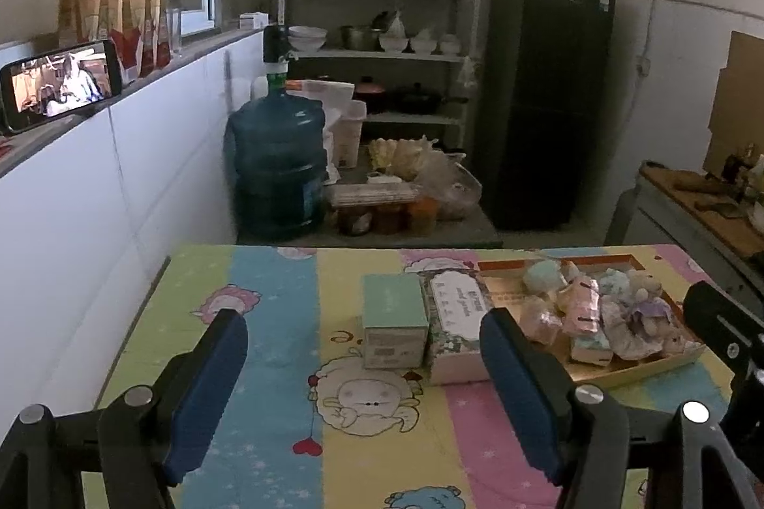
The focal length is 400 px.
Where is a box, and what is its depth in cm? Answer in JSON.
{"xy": [393, 298], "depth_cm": 42.3}
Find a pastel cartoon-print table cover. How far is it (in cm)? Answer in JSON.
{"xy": [342, 481], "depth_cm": 29.4}
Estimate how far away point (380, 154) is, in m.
1.623
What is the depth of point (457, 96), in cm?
207.9
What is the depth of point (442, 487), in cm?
28.8
